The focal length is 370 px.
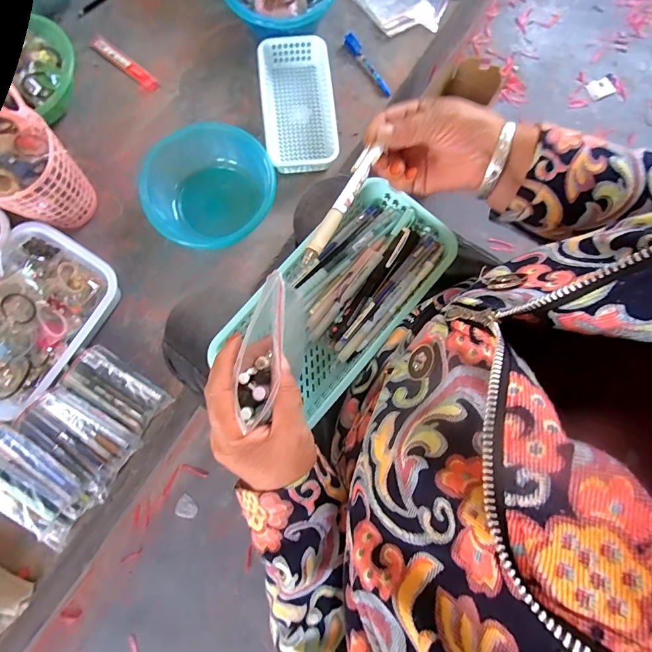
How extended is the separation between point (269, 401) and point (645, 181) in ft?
1.116

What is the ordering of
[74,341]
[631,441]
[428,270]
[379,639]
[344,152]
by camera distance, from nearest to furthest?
[631,441], [379,639], [428,270], [74,341], [344,152]

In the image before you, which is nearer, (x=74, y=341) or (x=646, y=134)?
(x=74, y=341)

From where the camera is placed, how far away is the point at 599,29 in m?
1.016

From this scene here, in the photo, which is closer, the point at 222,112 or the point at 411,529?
the point at 411,529

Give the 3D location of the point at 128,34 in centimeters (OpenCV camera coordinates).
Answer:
(-41.3, -61.0, 77.9)

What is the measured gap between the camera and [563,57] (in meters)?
1.007

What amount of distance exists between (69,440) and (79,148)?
21.90 inches

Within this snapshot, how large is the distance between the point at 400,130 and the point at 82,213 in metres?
0.618

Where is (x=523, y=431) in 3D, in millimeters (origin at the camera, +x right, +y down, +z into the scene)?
(72, 38, 135)

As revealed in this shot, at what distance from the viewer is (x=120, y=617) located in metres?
0.741

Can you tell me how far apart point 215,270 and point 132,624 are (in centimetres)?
72.5

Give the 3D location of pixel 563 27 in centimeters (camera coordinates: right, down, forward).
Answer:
(65.3, -82.1, 102.4)

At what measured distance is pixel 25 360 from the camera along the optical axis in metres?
0.587

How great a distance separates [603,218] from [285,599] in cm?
38.7

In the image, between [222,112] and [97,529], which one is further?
[222,112]

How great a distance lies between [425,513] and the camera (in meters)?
0.191

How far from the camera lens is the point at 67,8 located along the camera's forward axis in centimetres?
76.7

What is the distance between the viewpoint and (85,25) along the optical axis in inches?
30.58

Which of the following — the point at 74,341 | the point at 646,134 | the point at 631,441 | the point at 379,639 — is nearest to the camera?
the point at 631,441

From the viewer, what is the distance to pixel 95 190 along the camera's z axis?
28.03 inches

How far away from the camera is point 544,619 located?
116 mm

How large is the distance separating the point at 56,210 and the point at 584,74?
1285 millimetres
